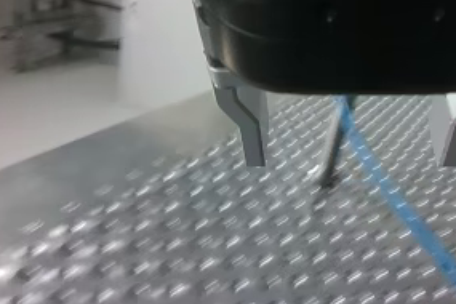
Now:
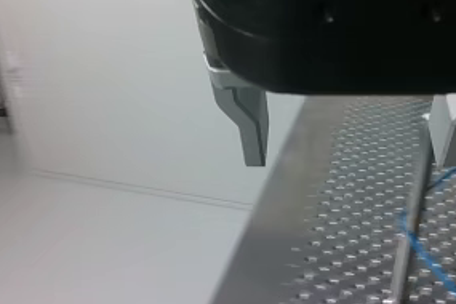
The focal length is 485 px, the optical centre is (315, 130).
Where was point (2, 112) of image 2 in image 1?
[116, 46]
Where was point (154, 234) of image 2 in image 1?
hidden
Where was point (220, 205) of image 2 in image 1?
hidden
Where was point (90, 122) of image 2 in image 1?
[183, 67]
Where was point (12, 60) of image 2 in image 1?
out of view
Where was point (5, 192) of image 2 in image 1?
[97, 112]
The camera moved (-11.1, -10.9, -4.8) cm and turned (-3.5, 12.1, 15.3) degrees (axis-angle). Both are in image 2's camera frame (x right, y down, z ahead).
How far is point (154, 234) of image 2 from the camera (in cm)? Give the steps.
In image 1: hidden, so can't triangulate
Depth ~ 142.2 cm
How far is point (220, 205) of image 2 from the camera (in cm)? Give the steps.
In image 1: hidden, so can't triangulate
Depth ~ 156.2 cm
